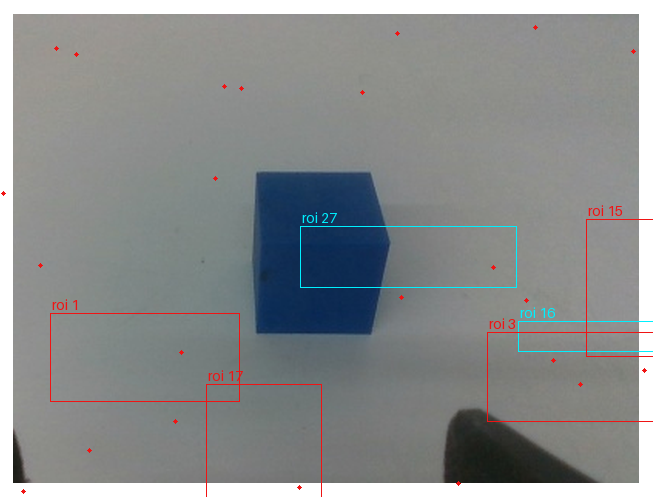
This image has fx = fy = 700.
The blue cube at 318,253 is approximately 5 cm in width.
